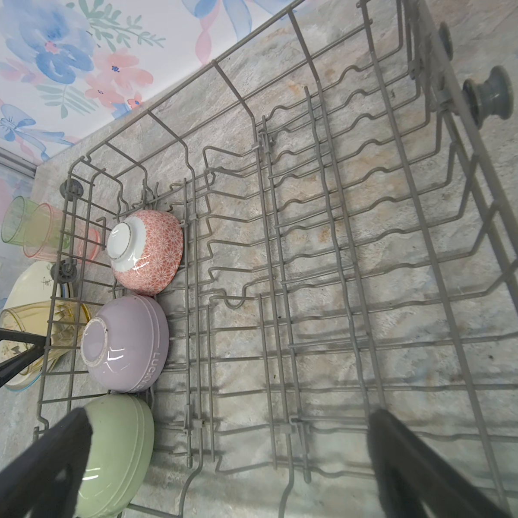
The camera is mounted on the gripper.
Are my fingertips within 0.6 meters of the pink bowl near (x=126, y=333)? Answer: Yes
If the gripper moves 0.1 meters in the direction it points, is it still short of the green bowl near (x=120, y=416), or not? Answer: Yes
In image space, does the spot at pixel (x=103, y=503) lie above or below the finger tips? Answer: The spot at pixel (x=103, y=503) appears below the finger tips in the picture.
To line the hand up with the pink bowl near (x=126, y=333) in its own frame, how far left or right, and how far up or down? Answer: The alignment correction needed for the pink bowl near (x=126, y=333) in the tool frame is 0.112 meters left and 0.129 meters down.
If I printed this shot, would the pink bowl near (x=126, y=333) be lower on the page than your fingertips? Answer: No.
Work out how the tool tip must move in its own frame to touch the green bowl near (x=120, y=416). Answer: Go 0.113 meters left, 0.193 meters down and 0.147 meters forward.
